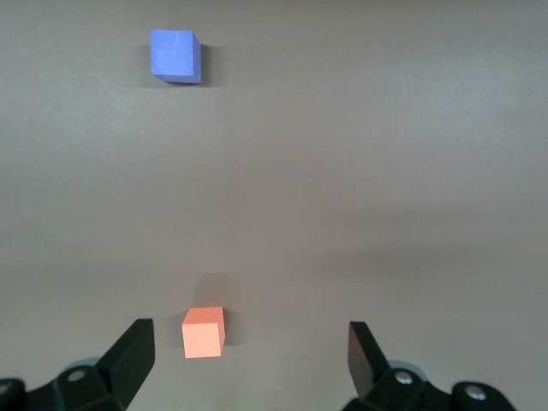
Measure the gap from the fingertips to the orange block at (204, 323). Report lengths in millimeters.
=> 428
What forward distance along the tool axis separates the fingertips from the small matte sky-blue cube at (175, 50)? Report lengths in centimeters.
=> 33.3
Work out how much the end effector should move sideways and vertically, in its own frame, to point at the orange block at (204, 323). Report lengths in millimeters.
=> 106 left / 180 down
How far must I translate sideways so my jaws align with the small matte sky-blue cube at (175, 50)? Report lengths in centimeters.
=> 12.8 left
